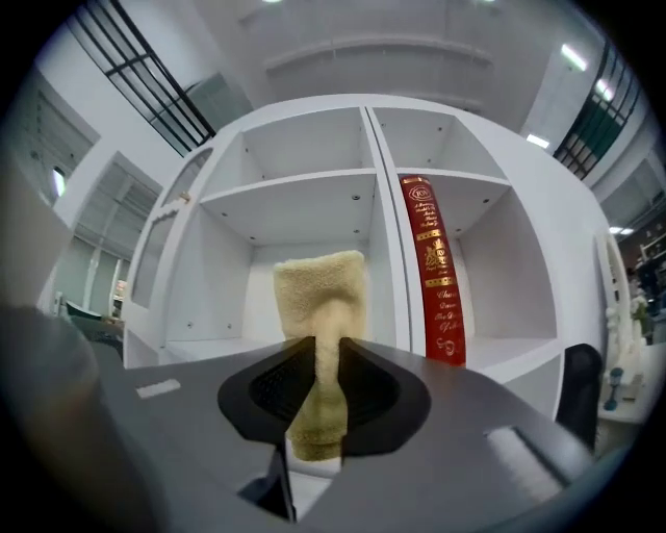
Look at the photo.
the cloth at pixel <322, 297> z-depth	11.1 cm.
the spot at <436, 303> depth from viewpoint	15.1 cm.
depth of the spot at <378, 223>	26.7 cm.
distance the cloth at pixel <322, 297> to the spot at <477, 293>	44.5 cm.
